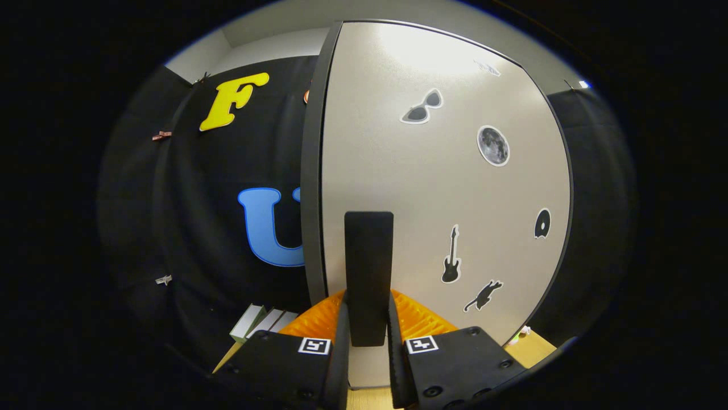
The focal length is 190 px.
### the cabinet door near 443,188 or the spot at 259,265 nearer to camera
cabinet door near 443,188

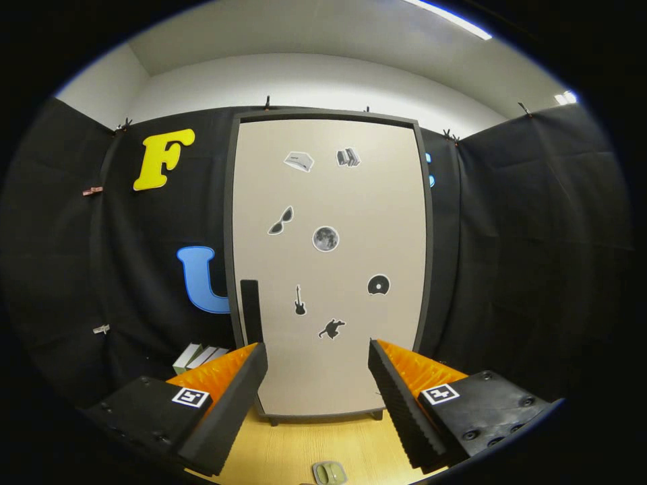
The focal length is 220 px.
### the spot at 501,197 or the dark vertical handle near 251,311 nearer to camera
dark vertical handle near 251,311

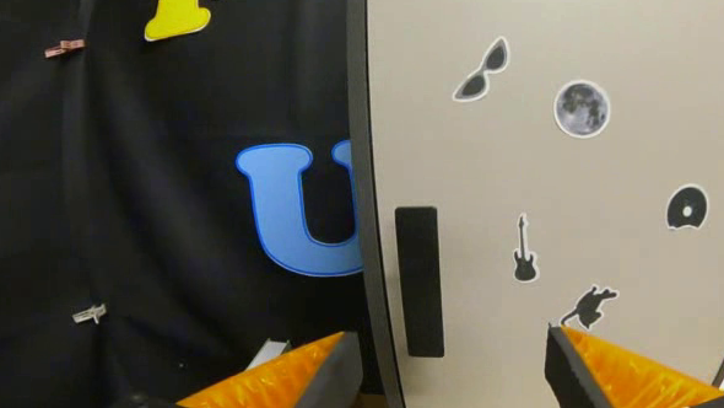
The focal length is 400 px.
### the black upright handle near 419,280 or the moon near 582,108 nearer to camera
moon

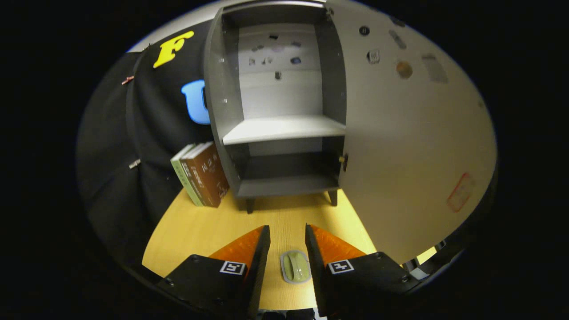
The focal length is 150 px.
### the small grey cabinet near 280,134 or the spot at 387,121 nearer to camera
spot at 387,121

